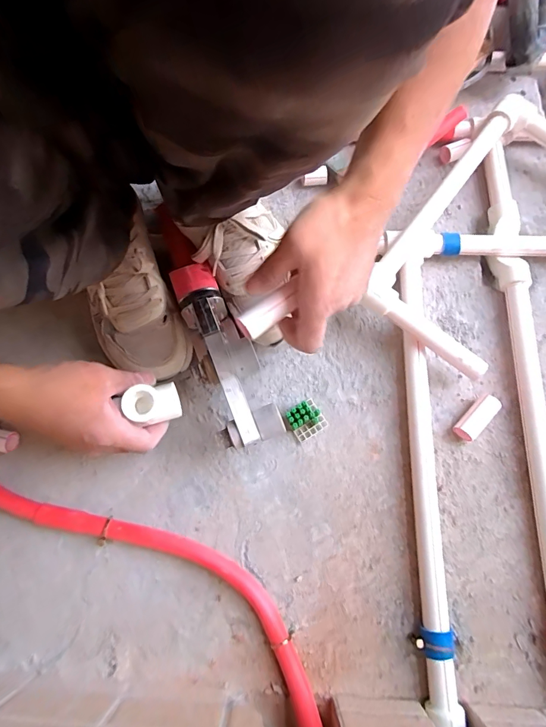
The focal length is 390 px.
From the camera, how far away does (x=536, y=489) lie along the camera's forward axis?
43.9cm

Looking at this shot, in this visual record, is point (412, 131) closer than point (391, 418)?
Yes

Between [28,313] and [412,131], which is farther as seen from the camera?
[28,313]

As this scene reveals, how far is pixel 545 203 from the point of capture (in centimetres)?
56.8

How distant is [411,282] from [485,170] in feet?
0.764

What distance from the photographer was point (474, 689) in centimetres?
39.3

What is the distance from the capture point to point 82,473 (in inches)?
18.28

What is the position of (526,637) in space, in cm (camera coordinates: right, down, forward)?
(26.5, 28.7, 40.8)

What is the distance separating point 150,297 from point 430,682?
49.5 centimetres

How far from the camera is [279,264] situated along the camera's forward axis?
318 mm

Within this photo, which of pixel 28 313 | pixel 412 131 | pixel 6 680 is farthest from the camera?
pixel 28 313

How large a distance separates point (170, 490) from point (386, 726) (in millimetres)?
300

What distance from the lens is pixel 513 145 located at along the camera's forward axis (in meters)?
0.608

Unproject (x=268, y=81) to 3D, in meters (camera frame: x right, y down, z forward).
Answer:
(-0.002, -0.100, 0.138)

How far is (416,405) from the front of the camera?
0.465 metres

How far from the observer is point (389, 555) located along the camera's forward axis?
436 mm

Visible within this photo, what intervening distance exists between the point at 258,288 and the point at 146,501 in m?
0.288

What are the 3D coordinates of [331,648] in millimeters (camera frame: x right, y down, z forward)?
(61, 299, 409)

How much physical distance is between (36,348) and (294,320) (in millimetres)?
364

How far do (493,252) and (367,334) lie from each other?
0.663 ft

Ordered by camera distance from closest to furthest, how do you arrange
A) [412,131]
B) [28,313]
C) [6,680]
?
[412,131], [6,680], [28,313]

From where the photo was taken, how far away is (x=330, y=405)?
0.488 meters

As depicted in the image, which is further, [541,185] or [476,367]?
[541,185]
